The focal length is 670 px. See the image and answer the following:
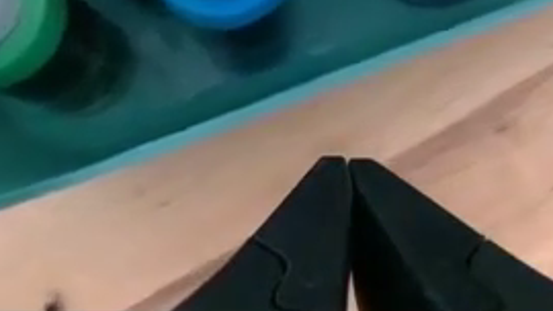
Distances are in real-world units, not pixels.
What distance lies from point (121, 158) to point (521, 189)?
0.131 metres

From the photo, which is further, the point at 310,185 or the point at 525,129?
the point at 525,129

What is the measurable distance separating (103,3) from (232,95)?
5.4 cm

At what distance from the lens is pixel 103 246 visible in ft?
0.708

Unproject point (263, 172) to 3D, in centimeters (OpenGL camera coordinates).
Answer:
(-0.4, -0.5, -21.5)

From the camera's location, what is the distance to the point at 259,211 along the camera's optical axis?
0.703 ft

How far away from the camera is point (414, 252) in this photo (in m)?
0.073

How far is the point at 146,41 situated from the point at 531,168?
13.1 centimetres

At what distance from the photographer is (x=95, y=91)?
202 millimetres

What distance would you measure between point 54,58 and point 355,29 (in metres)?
0.098

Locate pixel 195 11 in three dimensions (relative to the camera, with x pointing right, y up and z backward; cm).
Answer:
(-1.8, 3.1, -14.2)

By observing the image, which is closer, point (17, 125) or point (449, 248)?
point (449, 248)

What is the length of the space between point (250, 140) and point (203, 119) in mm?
17

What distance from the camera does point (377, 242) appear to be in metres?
0.082

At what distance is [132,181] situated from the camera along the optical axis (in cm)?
21.6

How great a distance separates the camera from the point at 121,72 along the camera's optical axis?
0.697 ft

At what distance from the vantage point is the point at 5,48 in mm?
145

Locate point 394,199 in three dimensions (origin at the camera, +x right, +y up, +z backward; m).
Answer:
(0.015, -0.006, -0.088)

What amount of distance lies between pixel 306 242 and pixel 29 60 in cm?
10.0

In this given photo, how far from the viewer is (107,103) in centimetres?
21.3

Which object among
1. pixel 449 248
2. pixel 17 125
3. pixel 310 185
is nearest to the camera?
pixel 449 248

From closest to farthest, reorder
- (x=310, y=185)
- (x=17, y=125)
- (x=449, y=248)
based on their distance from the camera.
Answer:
(x=449, y=248) → (x=310, y=185) → (x=17, y=125)

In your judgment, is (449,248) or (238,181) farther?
(238,181)
